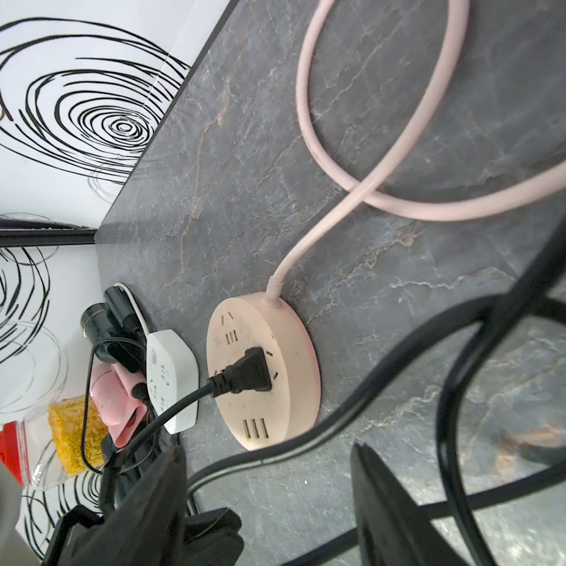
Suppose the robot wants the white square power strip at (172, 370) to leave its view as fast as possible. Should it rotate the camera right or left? Right
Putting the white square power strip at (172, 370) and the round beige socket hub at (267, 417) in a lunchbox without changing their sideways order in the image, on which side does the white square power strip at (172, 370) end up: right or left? Left
